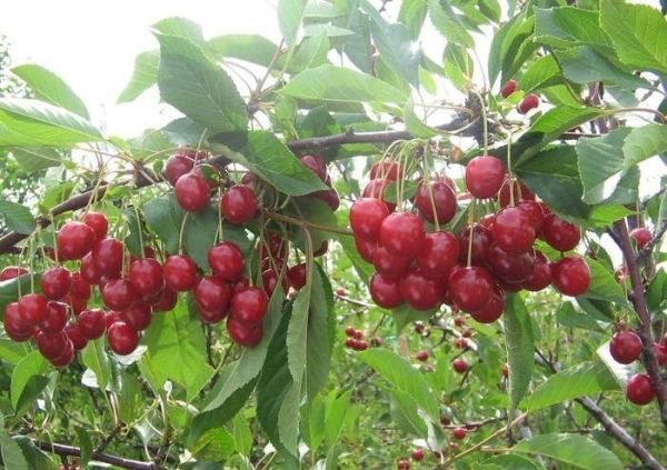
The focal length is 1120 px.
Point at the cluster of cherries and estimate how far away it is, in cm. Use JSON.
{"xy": [467, 251], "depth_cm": 52.0}
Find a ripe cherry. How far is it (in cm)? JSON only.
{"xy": [368, 218], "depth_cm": 50.9}
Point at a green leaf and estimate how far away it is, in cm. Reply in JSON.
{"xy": [341, 87], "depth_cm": 53.7}
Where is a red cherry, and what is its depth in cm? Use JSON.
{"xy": [470, 288], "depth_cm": 49.2}
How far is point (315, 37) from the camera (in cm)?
59.5
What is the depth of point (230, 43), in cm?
61.6
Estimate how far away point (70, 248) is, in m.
0.564
